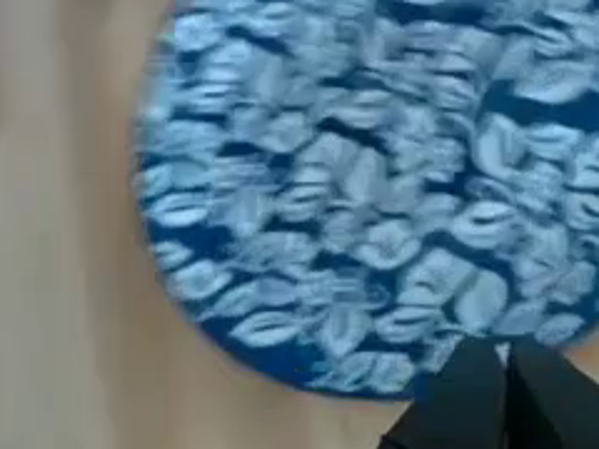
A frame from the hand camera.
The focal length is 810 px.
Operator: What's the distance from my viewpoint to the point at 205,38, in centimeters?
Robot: 31.0 centimeters
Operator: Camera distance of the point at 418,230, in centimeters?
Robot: 24.2 centimeters
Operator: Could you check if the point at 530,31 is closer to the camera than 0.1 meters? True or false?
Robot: false
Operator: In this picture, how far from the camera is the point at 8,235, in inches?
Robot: 14.2 inches
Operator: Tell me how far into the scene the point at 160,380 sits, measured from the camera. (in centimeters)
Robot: 29.0 centimeters
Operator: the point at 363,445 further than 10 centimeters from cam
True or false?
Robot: true
